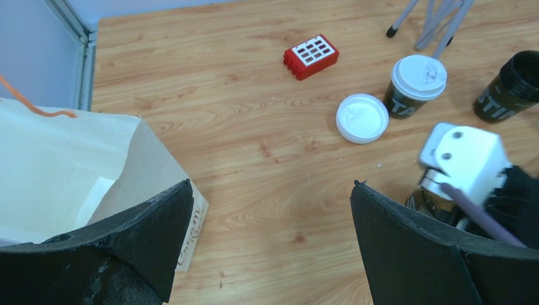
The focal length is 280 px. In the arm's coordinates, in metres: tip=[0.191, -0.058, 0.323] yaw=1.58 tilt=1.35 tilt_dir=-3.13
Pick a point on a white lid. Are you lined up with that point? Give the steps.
White lid: pixel (361, 117)
Where the gripper would land if lowered vertically: (273, 254)
Gap right in the picture ≈ 0.162 m
Gap up in the picture ≈ 0.237 m
Picture right, in the arm's axes = (cos(yaw), sin(yaw)) = (cos(1.58), sin(1.58)) = (-0.009, 1.000)
Picture up, in the arm's axes = (-sin(yaw), cos(yaw)) = (-1.000, -0.009)
Move = gap right · picture right + gap up · picture up = 0.162 · (-0.009, 1.000) + 0.237 · (-1.000, -0.009) = (-0.238, 0.160) m
Goal = tip + move = (0.191, -0.058) + (-0.238, 0.160) = (-0.047, 0.102) m
Length of the move = √((-0.238)² + 0.160²) = 0.287 m
Lined up (within 0.02 m)? 0.287 ≥ 0.02, so no
